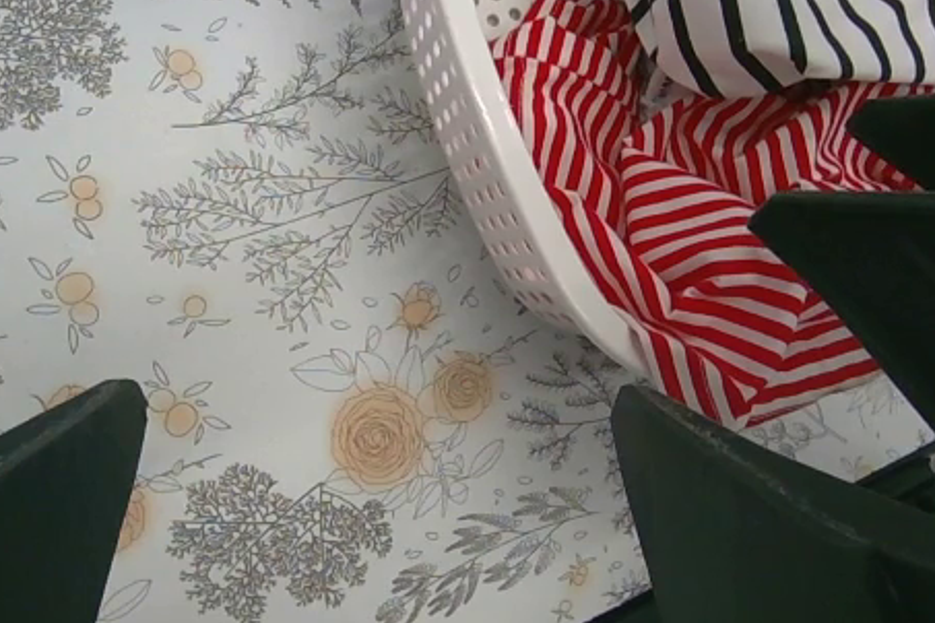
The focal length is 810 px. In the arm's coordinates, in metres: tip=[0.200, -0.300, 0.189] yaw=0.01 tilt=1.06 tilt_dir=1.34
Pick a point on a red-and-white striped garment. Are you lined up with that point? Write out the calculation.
Red-and-white striped garment: pixel (655, 194)
Going straight down, the gripper lands at: (209, 408)
Error right in the image ~ 0.150 m
Error up in the image ~ 0.081 m
Image right, in the arm's axes = (cos(yaw), sin(yaw)) = (cos(0.01), sin(0.01)) = (1.000, 0.010)
Image up, in the arm's axes = (-sin(yaw), cos(yaw)) = (-0.010, 1.000)
Move = error right * image right + error up * image up = 0.150 * (1.000, 0.010) + 0.081 * (-0.010, 1.000) = (0.149, 0.083) m
New position = tip + move = (0.200, -0.300) + (0.149, 0.083) = (0.349, -0.217) m
Length of the move = sqrt(0.149**2 + 0.083**2) = 0.171 m
Lined up (within 0.02 m)? 0.171 >= 0.02, so no
